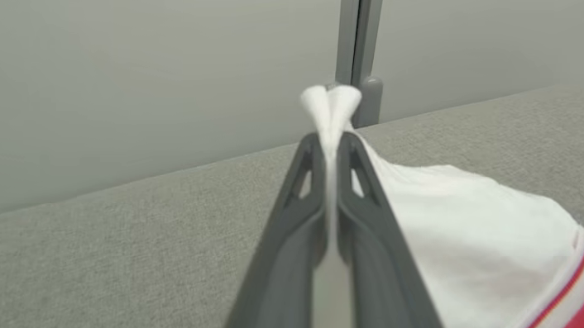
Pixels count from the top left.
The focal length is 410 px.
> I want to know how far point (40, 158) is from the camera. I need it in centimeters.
55.9
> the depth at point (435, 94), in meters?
0.704
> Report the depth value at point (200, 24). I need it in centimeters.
50.0
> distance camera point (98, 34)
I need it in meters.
0.476
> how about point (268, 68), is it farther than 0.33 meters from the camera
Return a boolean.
True
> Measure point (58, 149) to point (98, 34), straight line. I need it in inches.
6.8
